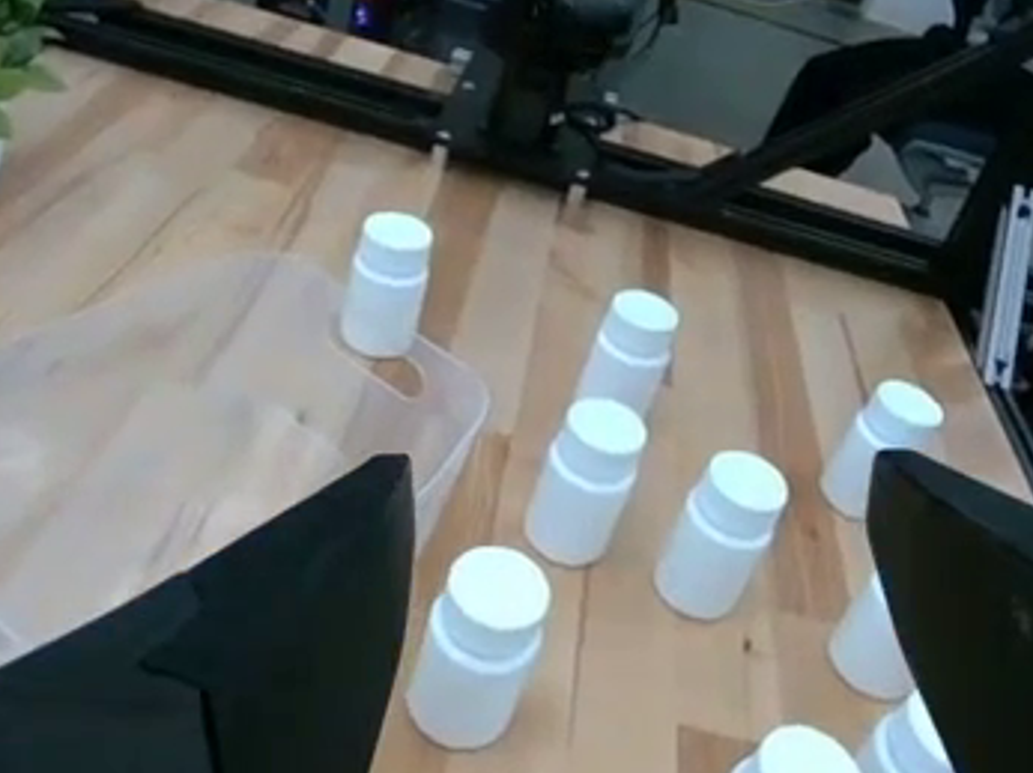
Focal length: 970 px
Exchanging the cap at (741, 496) with the bottle at (482, 646), does the cap at (741, 496) travel toward the image's left or right side? left
If I put my fingers on the right side of the cap at (741, 496), from the camera's view, are they between the cap at (741, 496) and the bottle at (482, 646)? no
